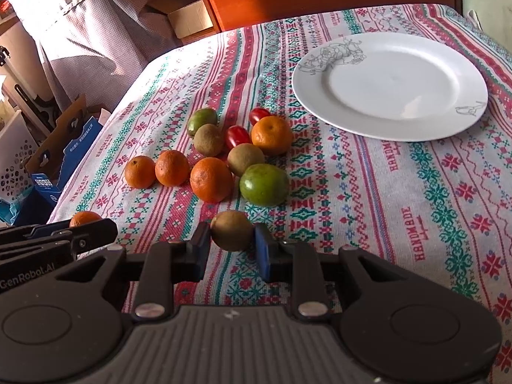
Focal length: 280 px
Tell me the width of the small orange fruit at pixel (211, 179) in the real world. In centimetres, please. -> 3.3 centimetres
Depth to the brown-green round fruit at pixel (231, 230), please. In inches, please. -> 5.3 inches
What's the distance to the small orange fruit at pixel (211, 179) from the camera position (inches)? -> 7.6 inches
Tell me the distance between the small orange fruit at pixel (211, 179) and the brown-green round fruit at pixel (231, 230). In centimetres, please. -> 6.5 centimetres
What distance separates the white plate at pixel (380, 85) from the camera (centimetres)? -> 23.2 centimetres
